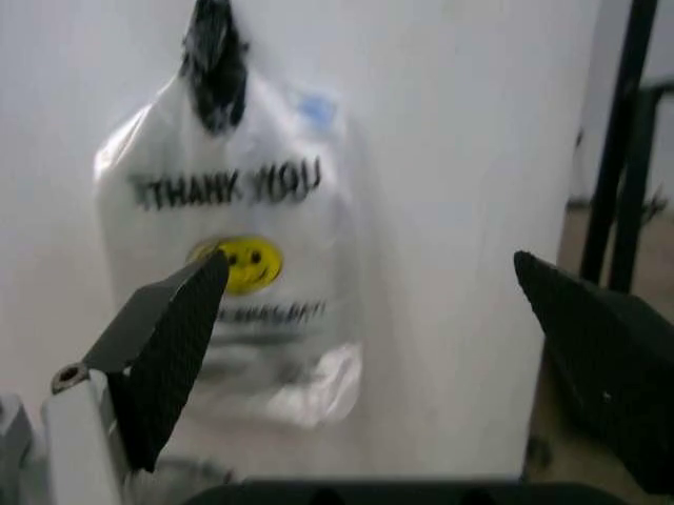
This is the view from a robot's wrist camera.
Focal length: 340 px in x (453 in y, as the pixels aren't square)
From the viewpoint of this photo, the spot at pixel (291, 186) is 0.449 m away.
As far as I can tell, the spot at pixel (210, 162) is 0.454 m from the camera.
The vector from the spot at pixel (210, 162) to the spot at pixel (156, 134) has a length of 0.075 m.
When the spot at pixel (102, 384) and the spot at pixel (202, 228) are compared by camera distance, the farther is the spot at pixel (202, 228).
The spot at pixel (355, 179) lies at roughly 0.488 m from the camera.
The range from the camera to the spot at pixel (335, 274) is 0.462 m.
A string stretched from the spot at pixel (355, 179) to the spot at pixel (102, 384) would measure 0.441 m.
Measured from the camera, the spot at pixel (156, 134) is 0.448 m away.
